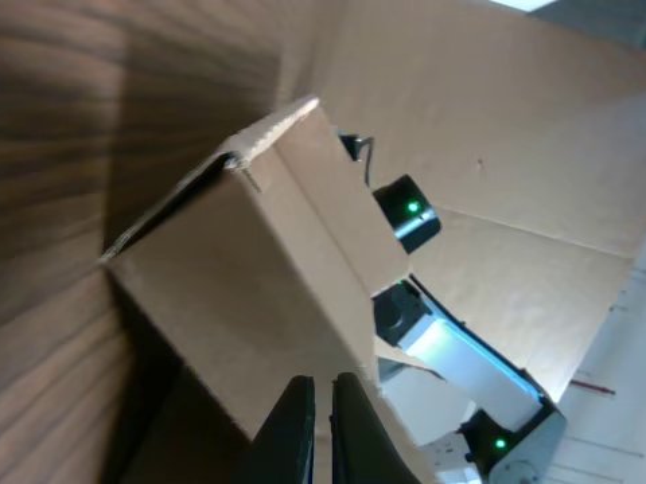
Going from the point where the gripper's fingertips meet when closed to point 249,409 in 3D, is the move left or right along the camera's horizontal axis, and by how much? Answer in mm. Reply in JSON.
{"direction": "left", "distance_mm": 17}

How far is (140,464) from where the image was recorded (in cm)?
16.5

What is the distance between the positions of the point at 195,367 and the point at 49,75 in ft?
0.238

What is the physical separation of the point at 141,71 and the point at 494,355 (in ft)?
1.705

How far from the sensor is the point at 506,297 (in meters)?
1.047

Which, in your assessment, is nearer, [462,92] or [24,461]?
[24,461]

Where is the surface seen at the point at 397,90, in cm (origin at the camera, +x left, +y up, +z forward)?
(-15.5, 31.5, 91.1)

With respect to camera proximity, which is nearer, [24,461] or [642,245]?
[24,461]

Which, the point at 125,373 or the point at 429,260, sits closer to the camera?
the point at 125,373

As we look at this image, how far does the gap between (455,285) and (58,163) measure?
104.3 centimetres

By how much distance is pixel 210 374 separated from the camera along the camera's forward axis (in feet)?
0.360

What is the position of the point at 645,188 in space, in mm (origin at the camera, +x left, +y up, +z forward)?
(-696, 115, 942)

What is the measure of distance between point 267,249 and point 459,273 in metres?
0.998

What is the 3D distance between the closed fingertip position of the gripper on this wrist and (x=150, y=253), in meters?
0.048

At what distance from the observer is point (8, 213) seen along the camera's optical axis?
6.2 centimetres

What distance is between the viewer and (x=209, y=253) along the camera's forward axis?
9.6 centimetres

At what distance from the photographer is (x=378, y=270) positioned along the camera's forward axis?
0.336 m

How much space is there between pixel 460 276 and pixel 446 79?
1.453 feet

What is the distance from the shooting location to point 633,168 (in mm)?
929

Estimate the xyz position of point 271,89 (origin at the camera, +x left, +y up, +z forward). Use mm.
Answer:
(31, 92, 264)

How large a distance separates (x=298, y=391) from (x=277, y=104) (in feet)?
0.873

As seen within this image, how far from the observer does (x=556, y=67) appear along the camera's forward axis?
2.865 feet

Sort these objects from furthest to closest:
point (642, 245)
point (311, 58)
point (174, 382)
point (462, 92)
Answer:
point (642, 245) → point (462, 92) → point (311, 58) → point (174, 382)

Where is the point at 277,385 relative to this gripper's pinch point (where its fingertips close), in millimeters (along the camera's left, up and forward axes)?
(10, -2, 15)

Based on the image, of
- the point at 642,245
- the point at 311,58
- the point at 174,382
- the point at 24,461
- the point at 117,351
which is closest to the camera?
the point at 24,461

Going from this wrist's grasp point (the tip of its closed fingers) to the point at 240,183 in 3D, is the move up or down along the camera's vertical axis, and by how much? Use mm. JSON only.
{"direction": "up", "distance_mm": 46}

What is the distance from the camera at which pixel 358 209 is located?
0.332 meters
